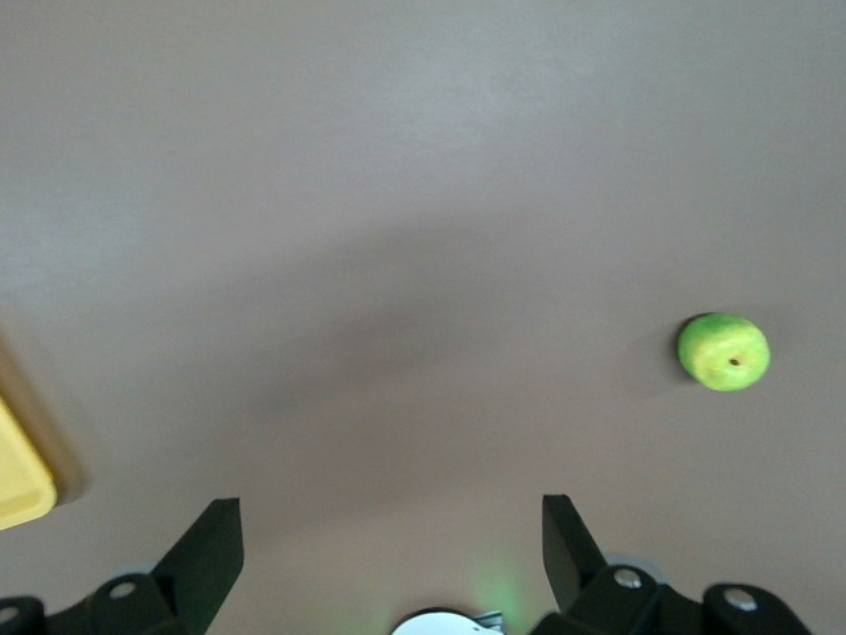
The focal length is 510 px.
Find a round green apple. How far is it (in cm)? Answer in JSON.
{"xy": [723, 351], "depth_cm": 52.1}
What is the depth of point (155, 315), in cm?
56.7
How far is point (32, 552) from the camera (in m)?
0.660
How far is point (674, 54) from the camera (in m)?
0.494
